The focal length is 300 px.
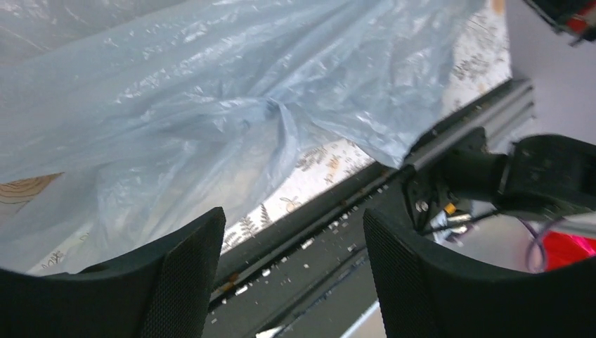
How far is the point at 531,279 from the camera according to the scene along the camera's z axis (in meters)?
0.04

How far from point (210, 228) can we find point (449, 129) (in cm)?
39.4

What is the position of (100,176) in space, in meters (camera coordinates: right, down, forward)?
(-0.127, 0.003, 0.192)

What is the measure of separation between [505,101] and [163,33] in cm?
53.4

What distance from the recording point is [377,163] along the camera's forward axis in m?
0.34

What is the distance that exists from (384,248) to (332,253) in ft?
0.66

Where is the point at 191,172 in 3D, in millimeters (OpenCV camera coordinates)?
(-80, 0, 224)

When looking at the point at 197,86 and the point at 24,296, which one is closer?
the point at 24,296

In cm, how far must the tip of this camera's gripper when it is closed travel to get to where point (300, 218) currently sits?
13.7

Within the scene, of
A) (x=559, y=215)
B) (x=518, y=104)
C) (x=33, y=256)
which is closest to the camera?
(x=33, y=256)

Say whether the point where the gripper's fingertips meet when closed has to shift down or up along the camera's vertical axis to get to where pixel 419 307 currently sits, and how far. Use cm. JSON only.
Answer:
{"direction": "down", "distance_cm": 1.8}

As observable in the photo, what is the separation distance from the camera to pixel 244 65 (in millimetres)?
240

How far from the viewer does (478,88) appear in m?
0.46

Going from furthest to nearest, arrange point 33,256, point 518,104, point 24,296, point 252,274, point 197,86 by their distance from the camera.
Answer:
point 518,104, point 252,274, point 197,86, point 33,256, point 24,296

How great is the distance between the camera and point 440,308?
70 millimetres

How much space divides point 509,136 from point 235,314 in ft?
1.73

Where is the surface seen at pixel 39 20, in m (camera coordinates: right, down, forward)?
(-0.147, -0.086, 0.170)

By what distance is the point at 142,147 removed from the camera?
204 millimetres

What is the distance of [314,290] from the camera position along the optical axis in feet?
0.98

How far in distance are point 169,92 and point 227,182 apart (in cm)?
7.8

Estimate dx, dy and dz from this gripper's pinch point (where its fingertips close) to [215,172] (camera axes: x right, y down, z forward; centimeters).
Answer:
(-6.3, -1.9, 8.5)

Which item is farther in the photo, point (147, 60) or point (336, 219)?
point (336, 219)

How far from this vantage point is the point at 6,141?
166 mm

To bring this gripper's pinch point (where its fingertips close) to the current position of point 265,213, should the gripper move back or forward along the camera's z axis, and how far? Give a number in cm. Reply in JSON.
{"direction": "forward", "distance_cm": 11.3}

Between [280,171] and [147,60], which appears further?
[280,171]

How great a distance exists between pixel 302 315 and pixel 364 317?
0.293 feet

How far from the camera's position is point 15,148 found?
0.17 meters
